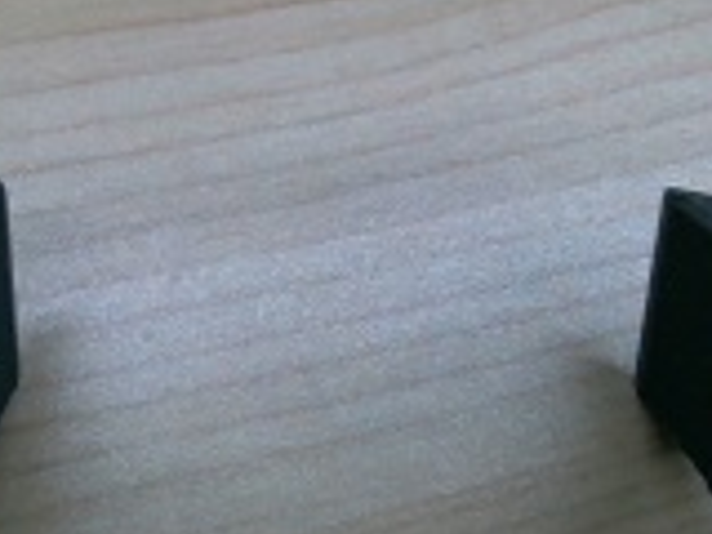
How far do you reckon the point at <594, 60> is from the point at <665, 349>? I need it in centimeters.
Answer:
Around 5.1 centimeters, point to point.
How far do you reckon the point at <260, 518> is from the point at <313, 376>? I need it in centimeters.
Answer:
Around 1.7 centimeters, point to point.
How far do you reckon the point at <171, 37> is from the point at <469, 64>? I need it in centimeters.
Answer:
Around 4.1 centimeters, point to point.
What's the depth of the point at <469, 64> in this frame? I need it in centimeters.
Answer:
The depth is 13.3 centimeters.
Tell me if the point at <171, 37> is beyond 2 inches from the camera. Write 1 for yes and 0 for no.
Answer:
1
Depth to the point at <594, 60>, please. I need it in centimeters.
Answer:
The depth is 13.6 centimeters.
